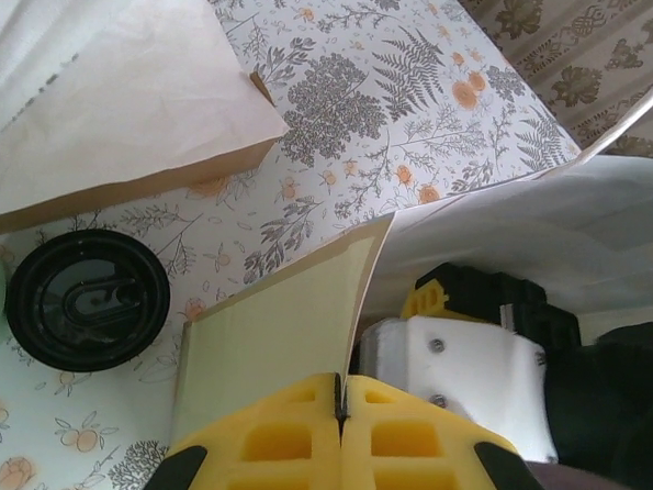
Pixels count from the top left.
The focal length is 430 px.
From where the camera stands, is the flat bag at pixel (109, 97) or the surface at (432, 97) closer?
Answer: flat bag at pixel (109, 97)
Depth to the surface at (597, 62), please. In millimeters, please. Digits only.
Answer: 613
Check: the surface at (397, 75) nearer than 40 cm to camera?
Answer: nope
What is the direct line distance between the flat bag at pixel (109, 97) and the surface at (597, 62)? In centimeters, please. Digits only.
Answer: 65.5
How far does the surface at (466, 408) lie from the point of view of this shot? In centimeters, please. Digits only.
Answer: 15.0
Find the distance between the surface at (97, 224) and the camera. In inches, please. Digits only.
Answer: 12.4
